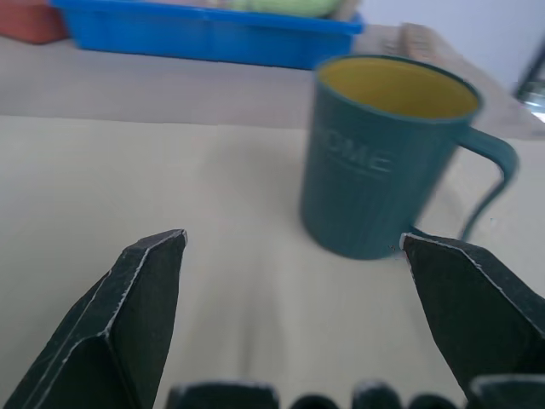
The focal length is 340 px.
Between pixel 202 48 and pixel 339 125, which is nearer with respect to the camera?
pixel 339 125

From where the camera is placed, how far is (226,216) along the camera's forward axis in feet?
0.692

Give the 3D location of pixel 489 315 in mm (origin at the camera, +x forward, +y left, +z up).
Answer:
(67, -44, -22)

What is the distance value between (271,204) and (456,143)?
11.3 cm

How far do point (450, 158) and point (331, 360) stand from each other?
0.108 m

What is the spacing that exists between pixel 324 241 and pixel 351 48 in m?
0.291

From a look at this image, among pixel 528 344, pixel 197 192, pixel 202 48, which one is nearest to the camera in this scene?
pixel 528 344

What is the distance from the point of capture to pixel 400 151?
0.145 meters

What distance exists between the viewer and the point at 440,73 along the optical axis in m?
0.180

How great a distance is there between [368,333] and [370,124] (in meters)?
0.097

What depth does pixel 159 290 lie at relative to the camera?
0.077m

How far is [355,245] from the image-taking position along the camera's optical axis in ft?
0.611

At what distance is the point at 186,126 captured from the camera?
11.17 inches

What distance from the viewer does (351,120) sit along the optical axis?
145 millimetres

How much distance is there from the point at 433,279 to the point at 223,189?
161mm

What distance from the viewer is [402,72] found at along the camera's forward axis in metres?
0.190

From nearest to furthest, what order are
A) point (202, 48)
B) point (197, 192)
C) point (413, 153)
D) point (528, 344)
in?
point (528, 344)
point (413, 153)
point (197, 192)
point (202, 48)

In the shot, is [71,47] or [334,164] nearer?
[334,164]

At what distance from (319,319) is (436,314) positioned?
8.5cm

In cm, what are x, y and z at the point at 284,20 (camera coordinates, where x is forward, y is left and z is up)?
(35.5, -1.7, 19.6)

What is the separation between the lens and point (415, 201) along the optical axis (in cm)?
16.8

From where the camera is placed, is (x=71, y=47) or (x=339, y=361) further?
(x=71, y=47)

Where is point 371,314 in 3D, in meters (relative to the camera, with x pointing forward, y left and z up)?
(0.167, -0.051, -0.055)
